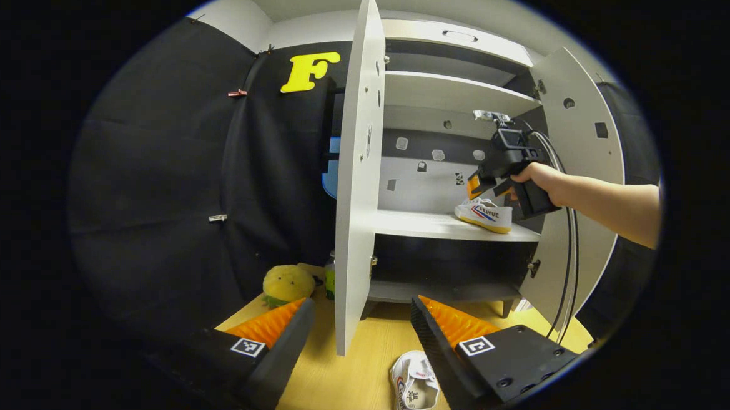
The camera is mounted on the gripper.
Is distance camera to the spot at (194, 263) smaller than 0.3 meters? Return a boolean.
False
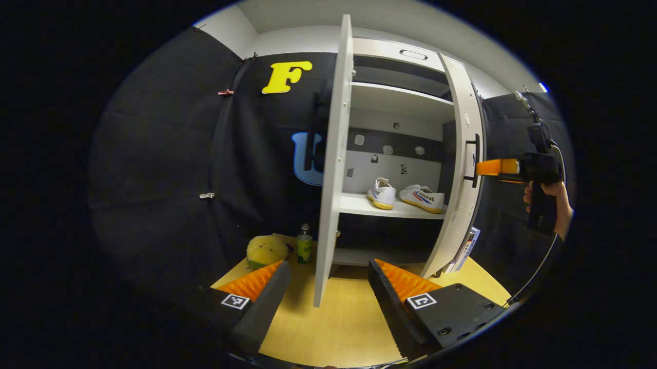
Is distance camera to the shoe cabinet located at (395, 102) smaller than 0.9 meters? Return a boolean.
True
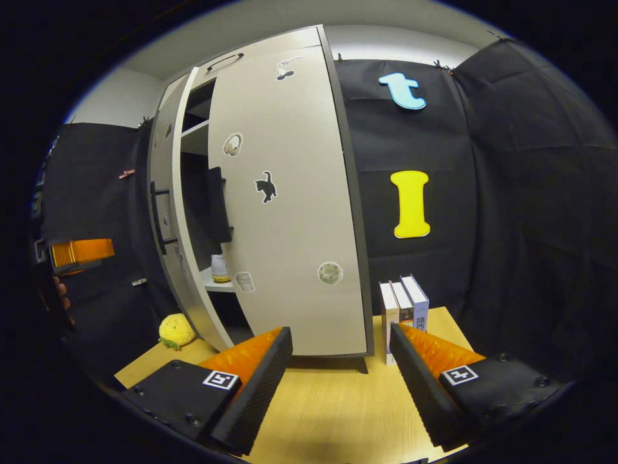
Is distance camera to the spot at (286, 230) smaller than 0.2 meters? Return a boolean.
False
